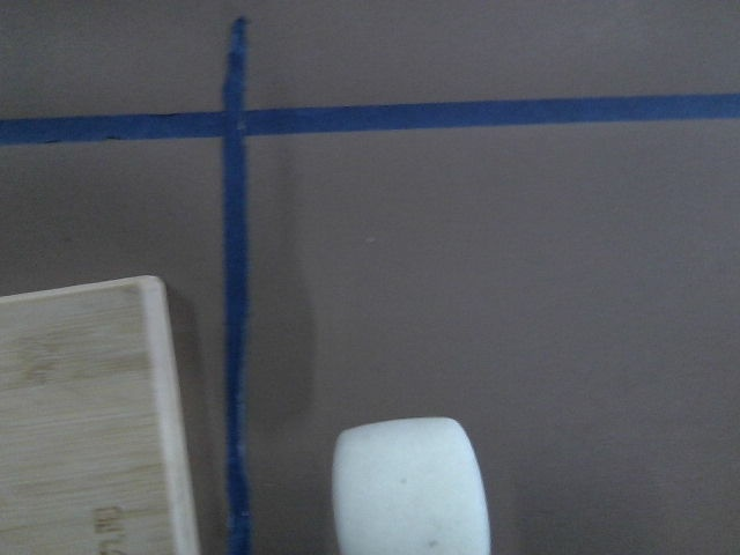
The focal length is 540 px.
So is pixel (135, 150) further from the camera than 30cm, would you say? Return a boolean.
false
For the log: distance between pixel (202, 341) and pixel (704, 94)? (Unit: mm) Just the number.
230
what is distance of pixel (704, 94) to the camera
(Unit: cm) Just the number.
22.3
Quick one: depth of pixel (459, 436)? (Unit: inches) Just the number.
5.9
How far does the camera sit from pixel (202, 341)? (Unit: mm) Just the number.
217
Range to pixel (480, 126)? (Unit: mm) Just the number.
219
